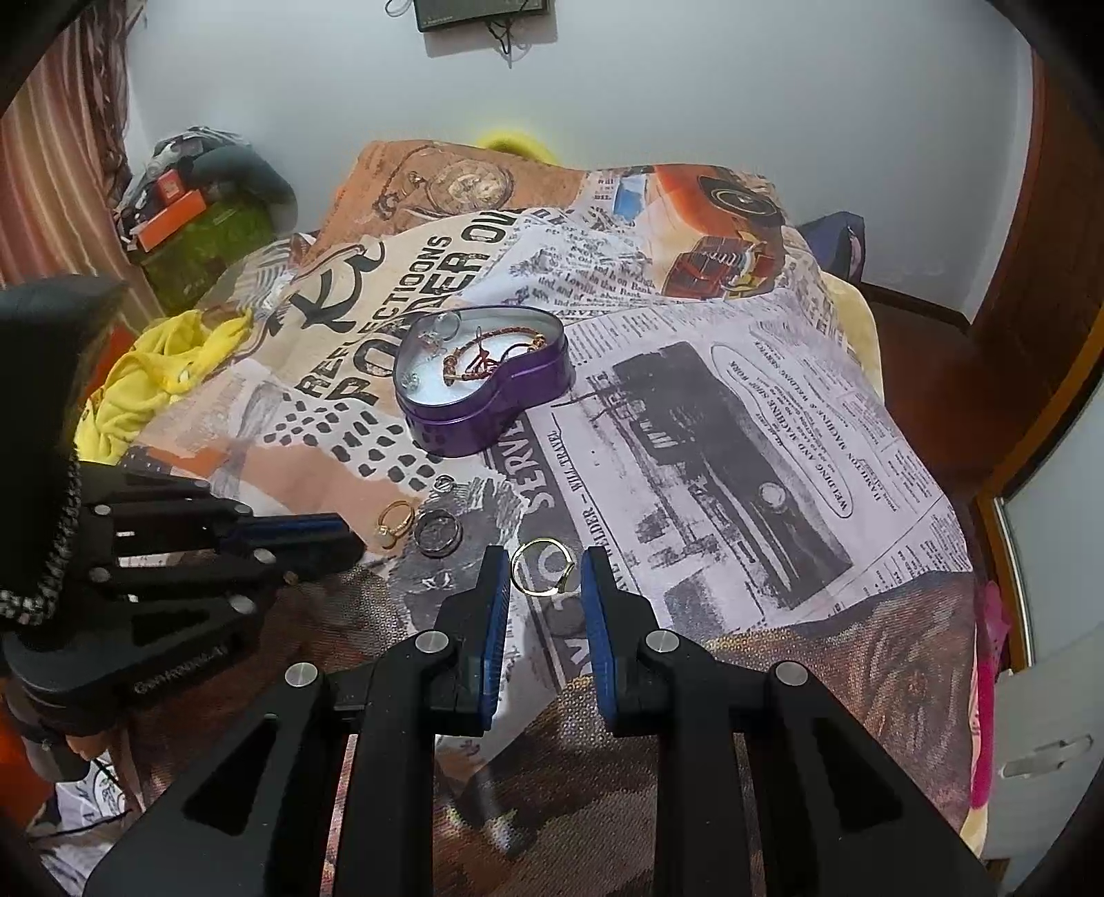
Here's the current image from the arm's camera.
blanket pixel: x=724, y=428
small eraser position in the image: Not visible
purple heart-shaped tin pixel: x=482, y=428
